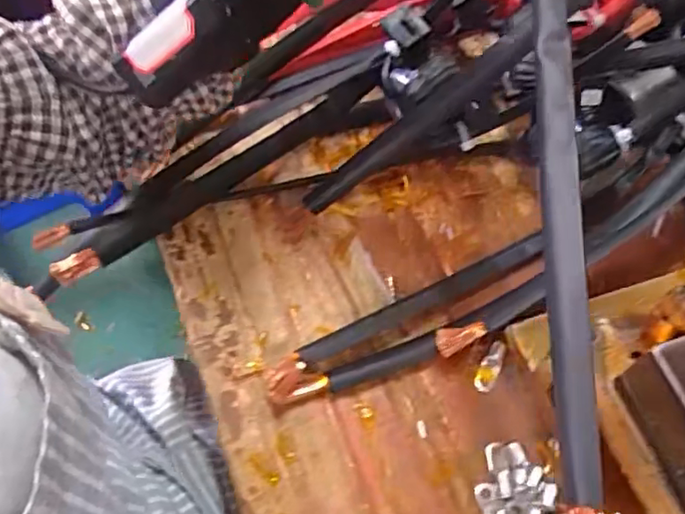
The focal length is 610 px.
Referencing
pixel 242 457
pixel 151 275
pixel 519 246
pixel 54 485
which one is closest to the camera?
pixel 54 485

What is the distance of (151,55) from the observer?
0.30 metres

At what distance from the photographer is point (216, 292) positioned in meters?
0.40

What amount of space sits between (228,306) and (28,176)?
0.14 meters

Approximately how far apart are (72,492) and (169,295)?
1.02 m

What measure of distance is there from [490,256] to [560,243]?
0.16 m

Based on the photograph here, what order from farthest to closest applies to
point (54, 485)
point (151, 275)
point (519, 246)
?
point (151, 275), point (519, 246), point (54, 485)

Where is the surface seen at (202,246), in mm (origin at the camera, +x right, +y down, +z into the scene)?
(-95, -7, 422)

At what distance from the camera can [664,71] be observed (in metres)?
0.42

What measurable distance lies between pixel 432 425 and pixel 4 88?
0.29 metres

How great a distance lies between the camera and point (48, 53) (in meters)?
0.34

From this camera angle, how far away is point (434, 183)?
462mm

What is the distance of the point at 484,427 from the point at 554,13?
242mm

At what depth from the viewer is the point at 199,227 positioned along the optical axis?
42.7cm

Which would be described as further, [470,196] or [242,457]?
[470,196]

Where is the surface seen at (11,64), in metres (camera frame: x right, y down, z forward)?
(-0.164, -0.095, 0.313)

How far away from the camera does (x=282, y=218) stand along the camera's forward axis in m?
0.44

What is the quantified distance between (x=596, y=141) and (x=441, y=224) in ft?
0.39

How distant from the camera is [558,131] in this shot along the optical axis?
0.748ft

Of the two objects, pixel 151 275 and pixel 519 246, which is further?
pixel 151 275

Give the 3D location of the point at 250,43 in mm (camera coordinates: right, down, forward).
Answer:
(-52, -120, 347)

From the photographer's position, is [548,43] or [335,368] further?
[335,368]

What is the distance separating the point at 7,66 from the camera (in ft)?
1.02
